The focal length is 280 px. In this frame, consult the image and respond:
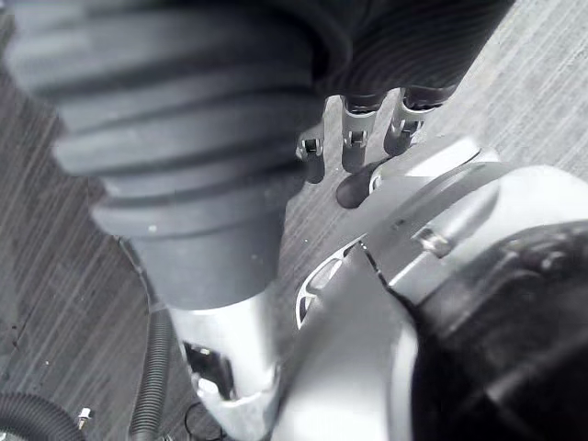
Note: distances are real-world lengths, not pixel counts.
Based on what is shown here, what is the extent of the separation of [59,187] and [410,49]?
35.80 inches

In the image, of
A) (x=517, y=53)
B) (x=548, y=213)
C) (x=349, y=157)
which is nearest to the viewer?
(x=548, y=213)

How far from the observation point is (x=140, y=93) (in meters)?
0.037

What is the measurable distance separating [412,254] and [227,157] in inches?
2.03

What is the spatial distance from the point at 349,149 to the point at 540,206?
133 millimetres

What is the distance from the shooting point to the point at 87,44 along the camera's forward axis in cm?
3.4

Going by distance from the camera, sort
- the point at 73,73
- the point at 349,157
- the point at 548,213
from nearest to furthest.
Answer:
the point at 73,73 → the point at 548,213 → the point at 349,157

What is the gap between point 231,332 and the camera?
0.052m

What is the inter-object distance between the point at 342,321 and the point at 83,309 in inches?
36.51

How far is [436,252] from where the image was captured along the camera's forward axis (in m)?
0.065

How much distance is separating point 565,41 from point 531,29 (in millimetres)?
63

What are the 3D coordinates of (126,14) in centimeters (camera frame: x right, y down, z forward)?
(-2.0, -2.7, 3.3)

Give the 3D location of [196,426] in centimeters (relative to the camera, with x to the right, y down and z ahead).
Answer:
(-25.6, 54.9, 78.0)

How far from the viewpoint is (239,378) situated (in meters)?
0.053

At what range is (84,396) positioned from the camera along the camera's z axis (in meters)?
0.814

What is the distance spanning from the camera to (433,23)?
0.223ft

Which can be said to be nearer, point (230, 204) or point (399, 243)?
point (230, 204)

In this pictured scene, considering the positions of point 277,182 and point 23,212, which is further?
point 23,212

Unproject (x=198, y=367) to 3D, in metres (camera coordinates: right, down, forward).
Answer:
(-0.017, 0.027, 0.055)

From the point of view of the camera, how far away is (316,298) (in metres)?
0.087

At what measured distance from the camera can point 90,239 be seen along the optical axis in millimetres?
729

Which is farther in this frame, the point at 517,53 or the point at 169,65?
the point at 517,53
